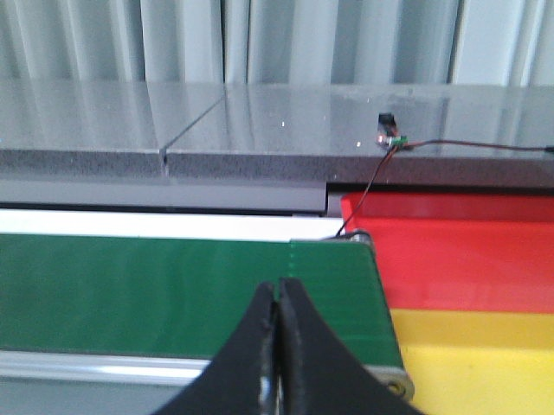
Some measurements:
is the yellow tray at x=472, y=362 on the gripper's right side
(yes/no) yes
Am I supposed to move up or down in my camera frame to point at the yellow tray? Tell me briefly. Should be down.
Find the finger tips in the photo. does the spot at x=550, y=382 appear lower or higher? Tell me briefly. In the photo, the spot at x=550, y=382 appears lower than the finger tips.
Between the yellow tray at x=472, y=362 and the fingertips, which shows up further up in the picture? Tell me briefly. The fingertips are further up in the picture.
